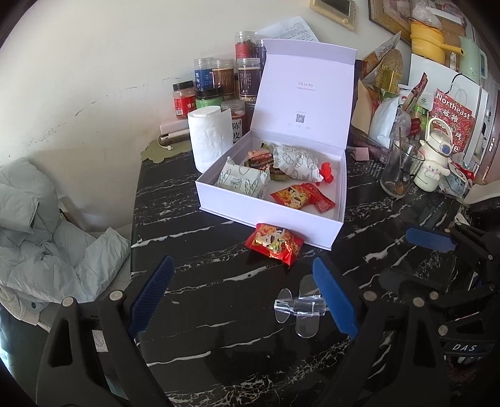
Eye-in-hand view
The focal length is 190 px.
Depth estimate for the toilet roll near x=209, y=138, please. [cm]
35.1 cm
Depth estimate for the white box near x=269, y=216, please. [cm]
26.7 cm
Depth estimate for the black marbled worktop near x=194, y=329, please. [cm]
18.3 cm
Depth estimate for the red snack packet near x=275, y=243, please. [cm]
24.2 cm
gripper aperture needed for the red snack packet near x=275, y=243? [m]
0.044 m
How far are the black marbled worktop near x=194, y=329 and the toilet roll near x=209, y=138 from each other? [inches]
12.5 in
